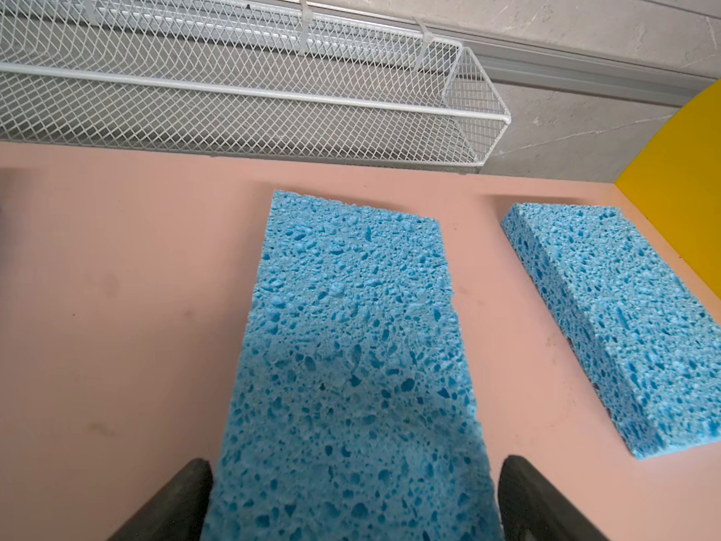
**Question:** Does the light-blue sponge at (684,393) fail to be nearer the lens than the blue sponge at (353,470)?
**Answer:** Yes.

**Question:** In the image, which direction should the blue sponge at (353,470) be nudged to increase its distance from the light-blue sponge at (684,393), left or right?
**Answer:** Left.

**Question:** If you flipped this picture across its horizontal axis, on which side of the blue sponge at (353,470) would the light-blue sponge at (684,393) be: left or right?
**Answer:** Right.

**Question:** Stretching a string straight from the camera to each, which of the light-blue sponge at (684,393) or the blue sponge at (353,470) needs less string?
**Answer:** The blue sponge.

